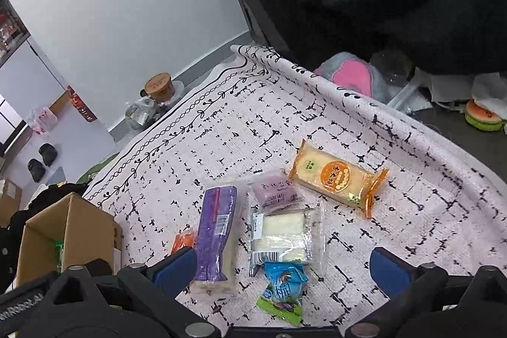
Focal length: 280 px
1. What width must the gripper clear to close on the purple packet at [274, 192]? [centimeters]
4.1 cm
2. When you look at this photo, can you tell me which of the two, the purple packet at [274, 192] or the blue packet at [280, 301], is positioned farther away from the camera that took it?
the purple packet
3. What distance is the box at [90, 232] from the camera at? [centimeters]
28.1 cm
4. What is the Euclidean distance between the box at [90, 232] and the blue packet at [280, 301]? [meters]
0.242 m
